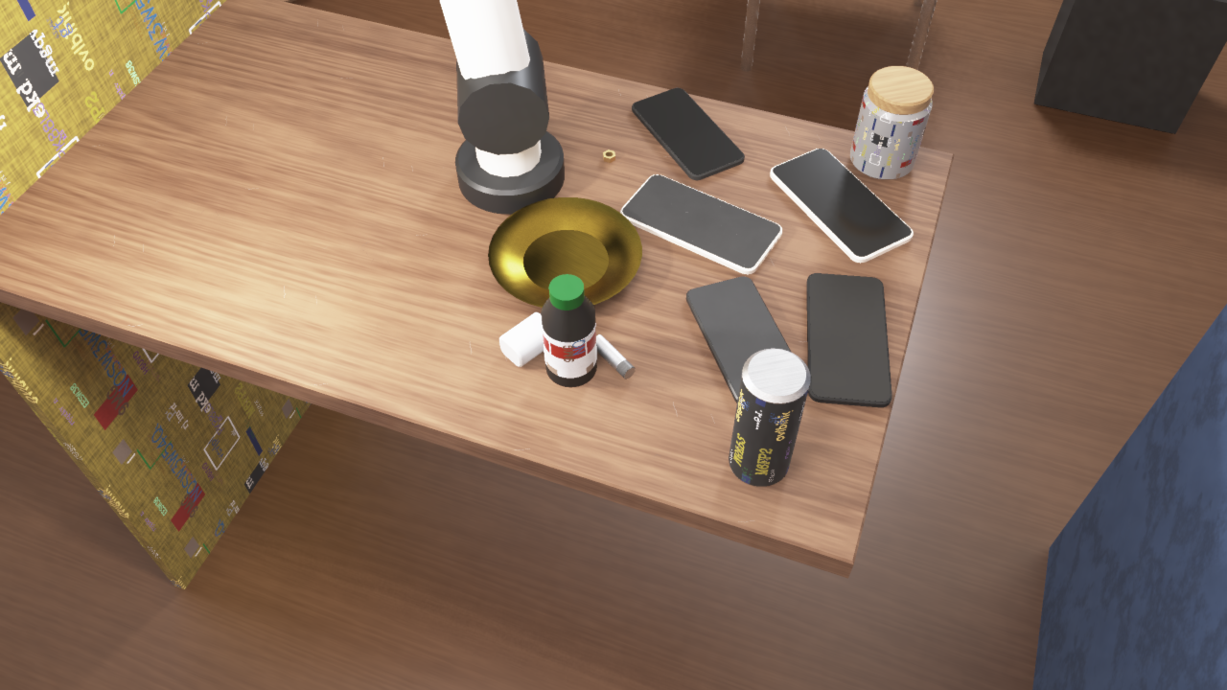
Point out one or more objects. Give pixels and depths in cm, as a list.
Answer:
- phone (847, 340): 96.2 cm

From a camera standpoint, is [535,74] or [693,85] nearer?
[535,74]

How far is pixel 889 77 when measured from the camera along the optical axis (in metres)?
1.054

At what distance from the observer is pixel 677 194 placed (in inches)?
42.82

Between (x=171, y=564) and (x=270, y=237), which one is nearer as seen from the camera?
(x=270, y=237)

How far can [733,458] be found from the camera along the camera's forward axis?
0.864m

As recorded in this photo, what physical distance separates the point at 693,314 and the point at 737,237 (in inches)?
4.41

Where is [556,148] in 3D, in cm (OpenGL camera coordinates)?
(-6.2, 21.3, -109.4)

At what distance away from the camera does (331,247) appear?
1.053m

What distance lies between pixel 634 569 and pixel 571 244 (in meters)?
0.757

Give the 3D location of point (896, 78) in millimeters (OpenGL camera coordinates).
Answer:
(295, 278, -1053)

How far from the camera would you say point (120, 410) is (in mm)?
1355

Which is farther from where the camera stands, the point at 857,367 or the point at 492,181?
the point at 492,181

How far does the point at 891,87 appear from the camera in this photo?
1.044 m

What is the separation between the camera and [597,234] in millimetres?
1054

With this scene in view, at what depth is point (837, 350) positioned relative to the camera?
0.955 metres

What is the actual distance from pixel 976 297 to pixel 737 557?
29.81 inches

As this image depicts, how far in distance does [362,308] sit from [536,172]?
23.3 centimetres
